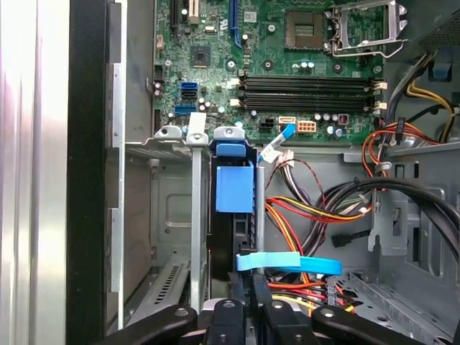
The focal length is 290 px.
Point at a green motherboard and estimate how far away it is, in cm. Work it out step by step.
Position in the image: (264, 39)
Endpoints: (155, 69), (381, 72)
Span in pixels = sqrt((381 - 155)^2 + (72 - 69)^2) = 226 px
True span: about 24.0 cm
Distance from the camera = focal length * true span / span in pixels = 290 * 24.0 / 226 = 30.8 cm
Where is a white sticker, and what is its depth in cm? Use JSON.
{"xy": [249, 16], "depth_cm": 30.0}
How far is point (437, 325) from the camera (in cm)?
21.6
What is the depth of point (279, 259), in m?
0.15
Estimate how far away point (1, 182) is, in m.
0.31
